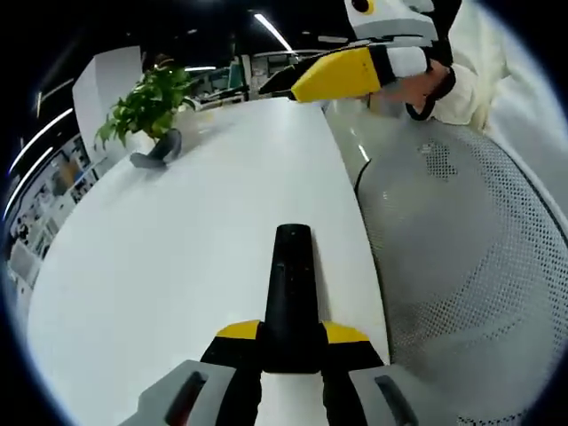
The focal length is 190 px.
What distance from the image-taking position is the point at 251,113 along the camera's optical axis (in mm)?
736

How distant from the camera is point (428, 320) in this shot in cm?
11.9

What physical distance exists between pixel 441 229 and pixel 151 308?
30.7cm

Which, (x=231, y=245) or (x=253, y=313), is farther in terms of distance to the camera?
(x=231, y=245)

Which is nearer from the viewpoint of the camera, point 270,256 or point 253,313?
point 253,313

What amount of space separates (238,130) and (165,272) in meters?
0.51

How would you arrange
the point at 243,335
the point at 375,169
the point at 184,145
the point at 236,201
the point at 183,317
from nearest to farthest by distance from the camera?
the point at 243,335, the point at 183,317, the point at 375,169, the point at 236,201, the point at 184,145

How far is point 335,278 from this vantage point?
0.564ft

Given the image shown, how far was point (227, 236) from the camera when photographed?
0.714ft

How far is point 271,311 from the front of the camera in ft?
0.38

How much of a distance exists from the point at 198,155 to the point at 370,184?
1.378 feet

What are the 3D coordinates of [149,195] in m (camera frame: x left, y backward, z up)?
(0.311, -0.311, 0.070)

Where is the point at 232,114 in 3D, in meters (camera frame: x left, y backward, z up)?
(0.313, -0.794, 0.583)

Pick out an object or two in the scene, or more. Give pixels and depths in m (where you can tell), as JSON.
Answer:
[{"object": "white mesh chair", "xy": [470, 266]}, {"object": "white table", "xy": [177, 257], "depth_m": 0.198}]

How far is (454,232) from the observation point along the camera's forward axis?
0.12 meters

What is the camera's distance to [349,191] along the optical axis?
0.27 m

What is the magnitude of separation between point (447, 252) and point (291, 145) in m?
0.37

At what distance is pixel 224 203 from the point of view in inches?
10.38
